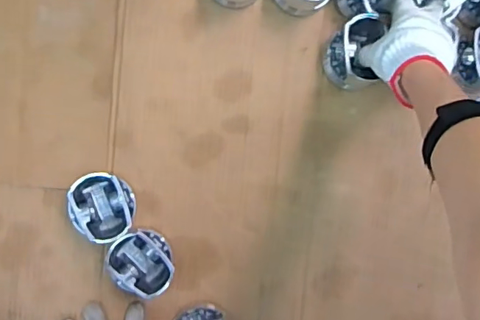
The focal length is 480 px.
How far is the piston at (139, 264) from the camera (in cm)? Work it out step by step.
Edges: (141, 229), (141, 299)
Actual size ≈ 8.2 cm
Size in the image = 299 - 229 = 70 px
Distance from the camera = focal length · actual size / size in the image = 480 · 8.2 / 70 = 56.2 cm
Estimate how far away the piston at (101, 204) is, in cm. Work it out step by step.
Edges: (101, 172), (101, 245)
Actual size ≈ 8.4 cm
Size in the image = 245 - 172 = 73 px
Distance from the camera = focal length · actual size / size in the image = 480 · 8.4 / 73 = 55.2 cm
